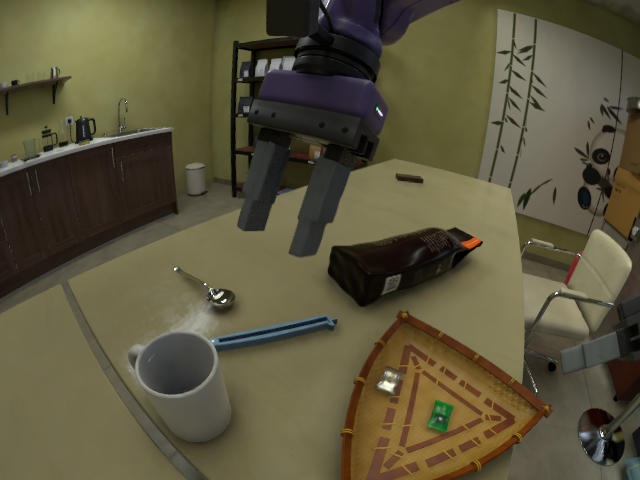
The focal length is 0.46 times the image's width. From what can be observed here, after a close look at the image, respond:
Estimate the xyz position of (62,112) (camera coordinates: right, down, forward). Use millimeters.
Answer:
(-2346, -1162, 1737)

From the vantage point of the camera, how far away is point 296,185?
3.343m

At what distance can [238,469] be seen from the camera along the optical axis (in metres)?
0.213

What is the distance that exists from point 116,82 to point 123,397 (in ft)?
9.300

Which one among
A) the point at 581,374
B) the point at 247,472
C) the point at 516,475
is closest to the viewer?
the point at 247,472

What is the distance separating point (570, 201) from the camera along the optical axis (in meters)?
1.997

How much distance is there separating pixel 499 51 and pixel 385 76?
3.673 feet

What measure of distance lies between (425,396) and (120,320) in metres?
0.448

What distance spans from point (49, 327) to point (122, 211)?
232.3 cm

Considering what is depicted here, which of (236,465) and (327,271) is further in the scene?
(327,271)

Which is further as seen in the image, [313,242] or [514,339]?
[514,339]

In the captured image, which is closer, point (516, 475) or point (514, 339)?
point (514, 339)

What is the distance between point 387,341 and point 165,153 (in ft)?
9.160

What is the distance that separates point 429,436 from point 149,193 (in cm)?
285.7

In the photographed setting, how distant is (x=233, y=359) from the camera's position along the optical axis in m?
0.343

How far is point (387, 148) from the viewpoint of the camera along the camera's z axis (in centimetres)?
270.9

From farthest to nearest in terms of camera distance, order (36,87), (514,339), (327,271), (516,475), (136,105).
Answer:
1. (136,105)
2. (36,87)
3. (516,475)
4. (327,271)
5. (514,339)

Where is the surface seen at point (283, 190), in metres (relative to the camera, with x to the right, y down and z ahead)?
(-0.412, -0.559, 3.247)

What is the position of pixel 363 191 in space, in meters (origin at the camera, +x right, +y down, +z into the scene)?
(0.158, -0.176, 1.043)

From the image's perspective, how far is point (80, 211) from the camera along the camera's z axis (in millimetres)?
1793

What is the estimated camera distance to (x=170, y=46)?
2.524m

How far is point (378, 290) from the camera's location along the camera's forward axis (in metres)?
0.452

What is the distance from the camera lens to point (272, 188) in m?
0.241
